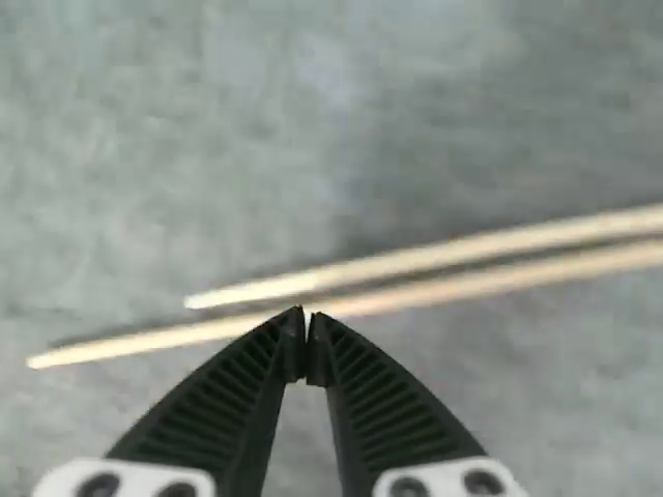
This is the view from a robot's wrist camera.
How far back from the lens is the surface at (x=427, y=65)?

4.6 inches

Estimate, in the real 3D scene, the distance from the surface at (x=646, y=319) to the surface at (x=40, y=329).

7.5 inches

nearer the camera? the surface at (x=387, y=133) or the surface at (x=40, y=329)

The surface at (x=387, y=133)

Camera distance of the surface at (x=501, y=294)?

5.6 inches

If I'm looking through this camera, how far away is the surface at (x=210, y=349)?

5.9 inches

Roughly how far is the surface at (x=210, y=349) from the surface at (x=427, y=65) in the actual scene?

4.2 inches

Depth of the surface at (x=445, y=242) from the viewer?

5.3 inches

